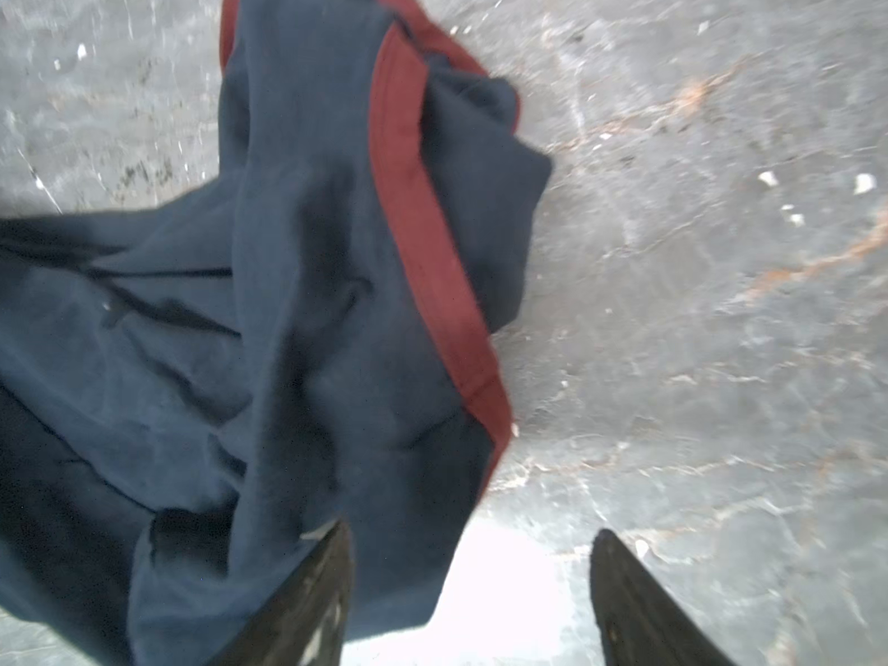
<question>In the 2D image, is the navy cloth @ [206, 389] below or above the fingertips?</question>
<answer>above</answer>
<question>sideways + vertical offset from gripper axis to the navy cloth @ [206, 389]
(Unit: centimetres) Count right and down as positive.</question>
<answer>[-13.0, 2.1]</answer>
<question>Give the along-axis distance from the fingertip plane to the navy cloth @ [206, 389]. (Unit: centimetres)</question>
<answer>9.4</answer>
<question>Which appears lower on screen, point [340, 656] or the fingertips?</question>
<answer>point [340, 656]</answer>
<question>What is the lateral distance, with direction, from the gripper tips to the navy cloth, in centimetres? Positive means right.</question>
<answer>-13.0</answer>
